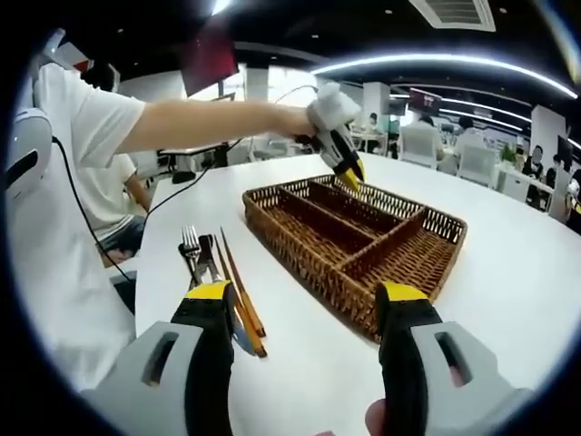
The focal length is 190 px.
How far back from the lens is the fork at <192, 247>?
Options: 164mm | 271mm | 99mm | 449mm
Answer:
271mm
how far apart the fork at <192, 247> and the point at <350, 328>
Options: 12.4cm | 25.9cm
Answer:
25.9cm
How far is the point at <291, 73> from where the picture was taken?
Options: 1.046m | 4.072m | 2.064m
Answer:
4.072m
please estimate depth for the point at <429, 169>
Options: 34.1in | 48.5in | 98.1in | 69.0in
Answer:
34.1in
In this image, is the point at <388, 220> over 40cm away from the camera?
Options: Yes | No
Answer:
No
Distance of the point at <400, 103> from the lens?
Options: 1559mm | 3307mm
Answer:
3307mm
